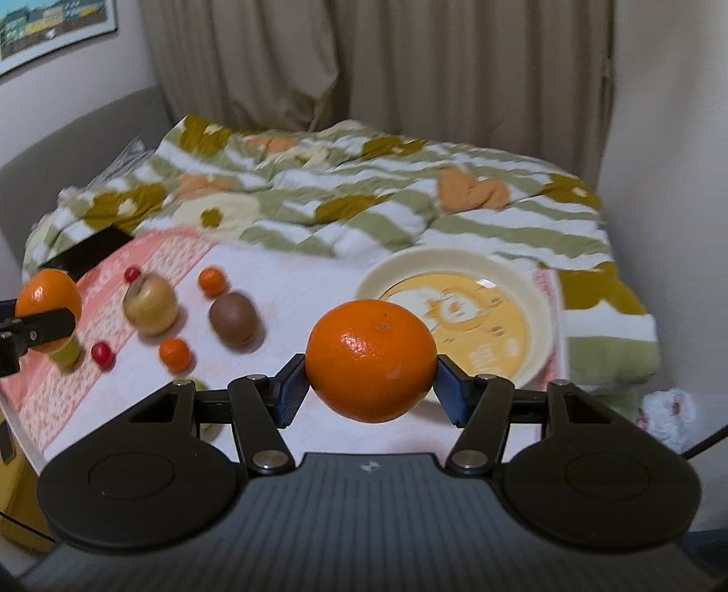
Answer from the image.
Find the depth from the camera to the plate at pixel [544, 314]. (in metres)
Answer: 0.301 m or so.
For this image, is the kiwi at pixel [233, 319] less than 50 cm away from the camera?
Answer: Yes.
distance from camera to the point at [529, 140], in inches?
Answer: It's 48.8 in away.
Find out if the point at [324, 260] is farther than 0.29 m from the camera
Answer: Yes.
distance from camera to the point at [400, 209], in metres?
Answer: 0.788 m, roughly.
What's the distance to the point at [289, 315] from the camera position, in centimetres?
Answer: Depth: 36.4 cm.
